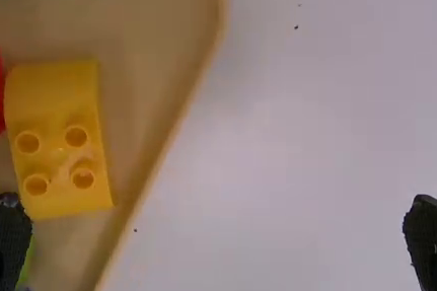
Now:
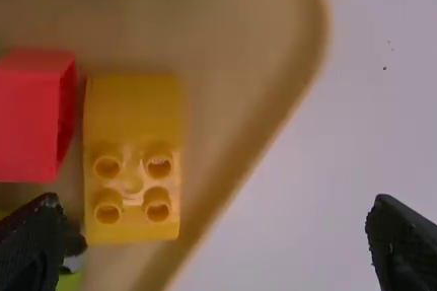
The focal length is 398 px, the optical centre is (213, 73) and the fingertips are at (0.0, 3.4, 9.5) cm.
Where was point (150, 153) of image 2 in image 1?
[68, 127]
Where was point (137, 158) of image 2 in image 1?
[57, 133]
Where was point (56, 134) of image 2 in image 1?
out of view
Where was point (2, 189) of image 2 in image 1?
out of view
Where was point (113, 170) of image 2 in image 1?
[33, 146]
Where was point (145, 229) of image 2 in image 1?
[76, 198]
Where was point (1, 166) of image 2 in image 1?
out of view
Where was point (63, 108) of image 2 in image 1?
out of view
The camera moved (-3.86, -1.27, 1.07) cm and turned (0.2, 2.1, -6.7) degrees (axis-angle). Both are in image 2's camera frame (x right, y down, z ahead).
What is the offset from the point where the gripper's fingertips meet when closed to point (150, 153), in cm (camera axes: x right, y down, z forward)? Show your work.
Same point in image 1: (68, 127)
Lens distortion: small
Without the rotation = (68, 127) rotated by (-0.2, -2.1, 6.7) degrees = (46, 111)
Disparity in x = 46 - 150 = -104 px
Pixels from centre = 46 - 213 = -167 px
Depth = (focal length * move right - pixels from centre * move ahead) / disparity = (398 * (-3.86) - (-167) * 1.07) / (-104) = (-1536.28 - (-178.69)) / (-104) = -1357.59 / (-104) = 13.1 cm
Right of the camera = (x - centre x) * depth / focal length = (150 - 213) * 13.1 / 398 = -2.1 cm
Down from the camera = (y - centre y) * depth / focal length = (153 - 73) * 13.1 / 398 = 2.6 cm
From the fingertips = (right, down, depth) - fingertips = (-2.1, 2.6, 13.1) - (0.0, 3.4, 9.5) = (-2.1, -0.8, 3.6) cm
Between the fingers? no
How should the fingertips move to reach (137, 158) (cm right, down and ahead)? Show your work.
Same point in image 1: (57, 133)
Lens distortion: small
Without the rotation = (57, 133) rotated by (-0.2, -2.1, 6.7) degrees = (34, 116)
Disparity in x = 34 - 137 = -103 px
Pixels from centre = 34 - 213 = -179 px
Depth = (focal length * move right - pixels from centre * move ahead) / disparity = (398 * (-3.86) - (-179) * 1.07) / (-103) = (-1536.28 - (-191.53)) / (-103) = -1344.75 / (-103) = 13.1 cm
Right of the camera = (x - centre x) * depth / focal length = (137 - 213) * 13.1 / 398 = -2.5 cm
Down from the camera = (y - centre y) * depth / focal length = (158 - 73) * 13.1 / 398 = 2.8 cm
From the fingertips = (right, down, depth) - fingertips = (-2.5, 2.8, 13.1) - (0.0, 3.4, 9.5) = (-2.5, -0.6, 3.6) cm
Between the fingers? no
